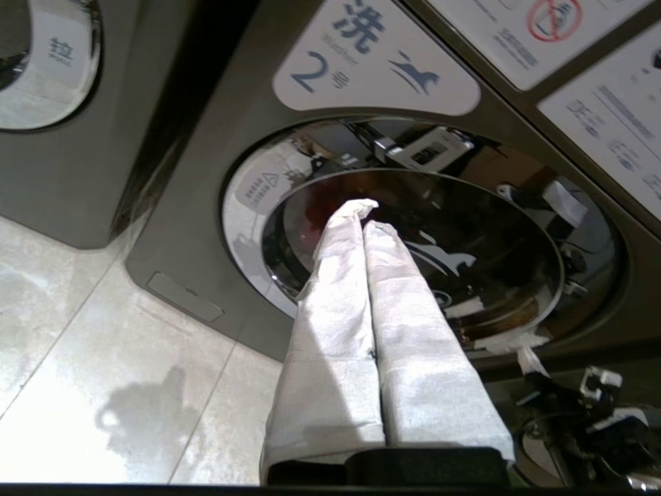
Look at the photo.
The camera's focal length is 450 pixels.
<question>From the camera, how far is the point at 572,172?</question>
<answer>Roughly 40.7 centimeters.</answer>
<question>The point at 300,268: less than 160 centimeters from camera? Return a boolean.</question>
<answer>True</answer>
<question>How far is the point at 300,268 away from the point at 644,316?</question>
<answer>Roughly 47.5 centimeters.</answer>
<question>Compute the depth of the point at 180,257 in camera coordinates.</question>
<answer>Roughly 79.5 centimeters.</answer>
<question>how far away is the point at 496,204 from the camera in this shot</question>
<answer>Roughly 48.2 centimeters.</answer>
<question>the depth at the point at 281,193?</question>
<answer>Roughly 55.4 centimeters.</answer>
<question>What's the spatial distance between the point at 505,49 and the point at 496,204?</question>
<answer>Roughly 18.9 centimeters.</answer>
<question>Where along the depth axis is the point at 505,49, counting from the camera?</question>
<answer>Roughly 32.9 centimeters.</answer>
